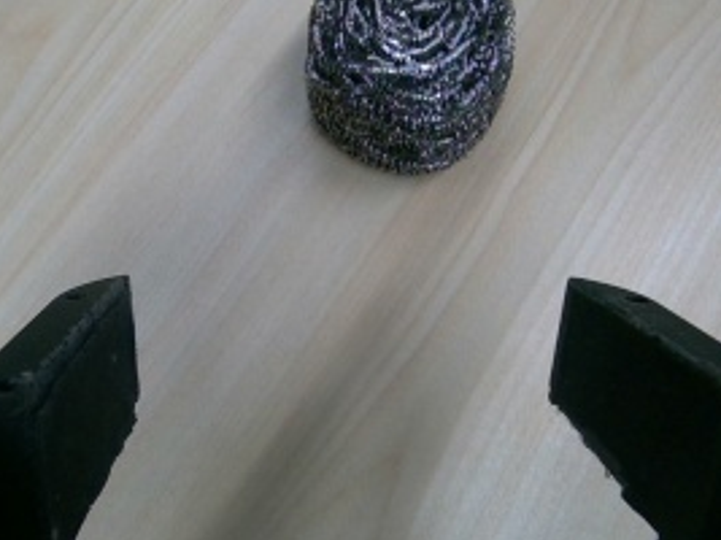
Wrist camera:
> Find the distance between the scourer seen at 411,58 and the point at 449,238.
Approx. 5.5 cm.
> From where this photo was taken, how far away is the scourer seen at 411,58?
Approx. 15.0 cm.
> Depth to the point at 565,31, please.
Approx. 20.1 cm.
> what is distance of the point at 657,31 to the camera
Approx. 20.4 cm.
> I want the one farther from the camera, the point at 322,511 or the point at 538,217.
The point at 538,217.
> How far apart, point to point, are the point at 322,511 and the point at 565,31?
Approx. 16.9 cm.
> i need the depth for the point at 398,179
Approx. 18.3 cm.
